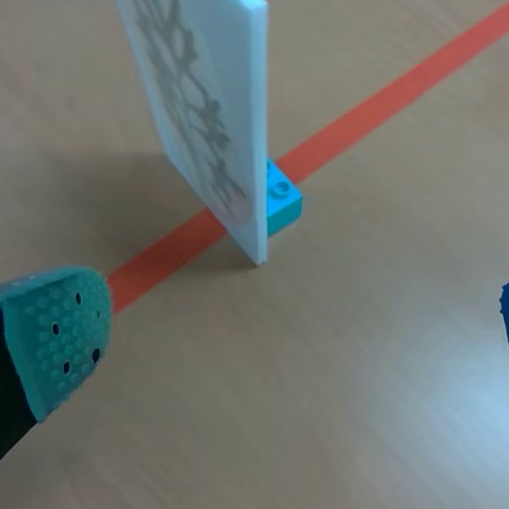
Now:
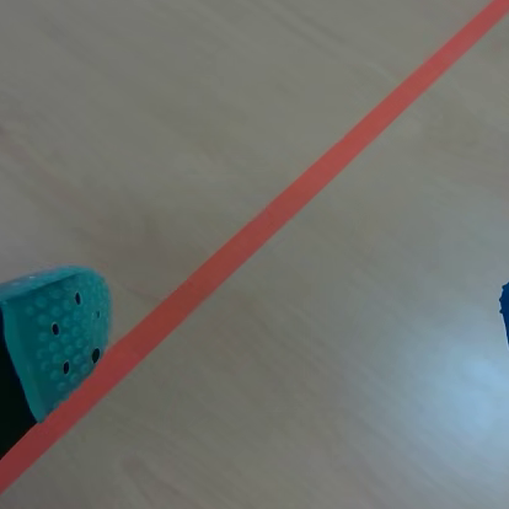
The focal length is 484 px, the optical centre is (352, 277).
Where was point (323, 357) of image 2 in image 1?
[337, 346]
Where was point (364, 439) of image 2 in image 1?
[378, 460]
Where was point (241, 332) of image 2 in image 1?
[236, 302]
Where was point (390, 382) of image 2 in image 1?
[418, 390]
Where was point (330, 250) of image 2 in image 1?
[359, 214]
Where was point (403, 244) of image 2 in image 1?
[452, 218]
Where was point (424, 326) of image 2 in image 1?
[469, 323]
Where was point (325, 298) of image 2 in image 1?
[346, 272]
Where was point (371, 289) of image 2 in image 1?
[406, 269]
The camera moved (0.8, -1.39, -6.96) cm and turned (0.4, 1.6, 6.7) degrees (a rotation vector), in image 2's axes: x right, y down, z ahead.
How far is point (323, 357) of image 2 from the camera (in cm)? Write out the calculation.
Same point in image 1: (337, 346)
Lens distortion: small
Corrected for the turn = (337, 346) rotated by (-0.4, -1.6, -6.7) degrees = (332, 352)
Disparity in x = 332 − 323 = 9 px, too small to triangulate
Estimated depth ≈ 30.8 cm
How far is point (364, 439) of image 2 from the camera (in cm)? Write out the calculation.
Same point in image 1: (378, 460)
Lens distortion: small
Corrected for the turn = (378, 460) rotated by (-0.4, -1.6, -6.7) degrees = (386, 460)
Disparity in x = 386 − 364 = 22 px
Pixels from centre = 386 − 352 = 34 px
Depth = (focal length × move right − pixels from centre × move ahead) ÷ disparity = (484 × 0.8 − 34 × (-6.96)) ÷ 22 = (387.2 − (-236.64)) ÷ 22 = 623.84 ÷ 22 = 28.4 cm
